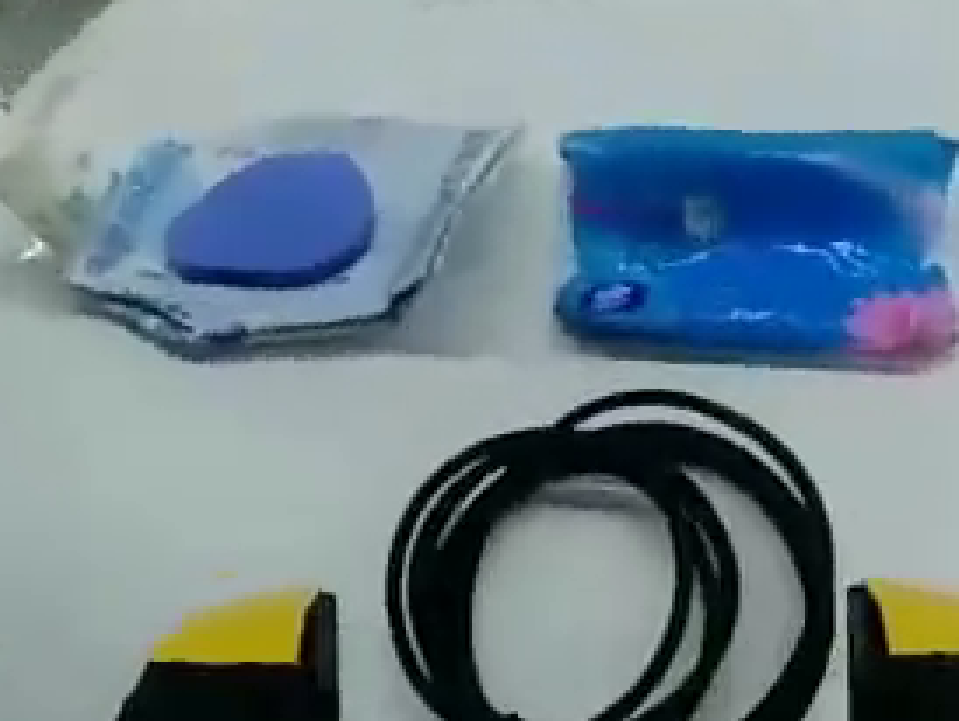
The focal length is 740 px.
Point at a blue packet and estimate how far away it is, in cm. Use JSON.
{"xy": [761, 236], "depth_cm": 23.3}
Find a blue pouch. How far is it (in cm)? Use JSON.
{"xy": [278, 222], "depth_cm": 29.0}
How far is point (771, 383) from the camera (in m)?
0.217
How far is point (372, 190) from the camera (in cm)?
29.5
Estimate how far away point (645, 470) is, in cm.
18.8
